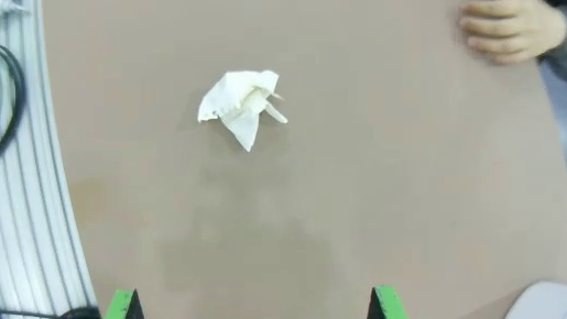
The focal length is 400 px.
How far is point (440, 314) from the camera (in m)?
0.40
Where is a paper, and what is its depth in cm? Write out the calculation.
Position in the image: (236, 101)
Endpoints: (232, 131), (268, 71)
Size in pixels = sqrt((268 - 232)^2 + (131 - 71)^2) = 70 px
Physical size: about 6.8 cm
Distance from the camera = focal length * physical size / size in pixels = 400 * 6.8 / 70 = 38.9 cm
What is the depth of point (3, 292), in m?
0.50
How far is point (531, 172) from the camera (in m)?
0.42
